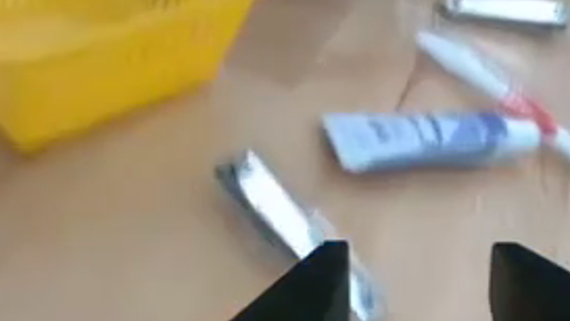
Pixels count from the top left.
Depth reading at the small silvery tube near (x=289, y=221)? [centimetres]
24.7 cm

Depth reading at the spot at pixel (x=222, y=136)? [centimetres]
28.5 cm

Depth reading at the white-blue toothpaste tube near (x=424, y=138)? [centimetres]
28.8 cm

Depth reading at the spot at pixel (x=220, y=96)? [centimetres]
30.1 cm

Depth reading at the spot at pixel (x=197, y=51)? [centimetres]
27.2 cm

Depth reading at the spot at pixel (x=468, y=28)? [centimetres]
38.9 cm

